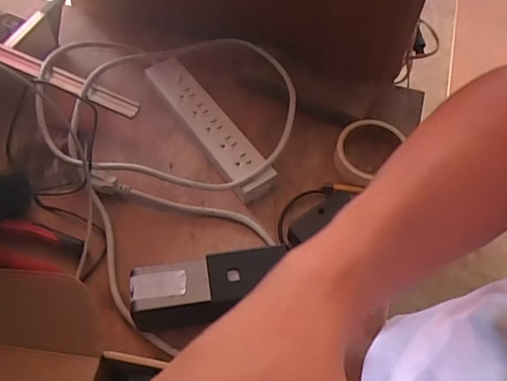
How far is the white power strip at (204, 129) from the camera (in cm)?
59.3
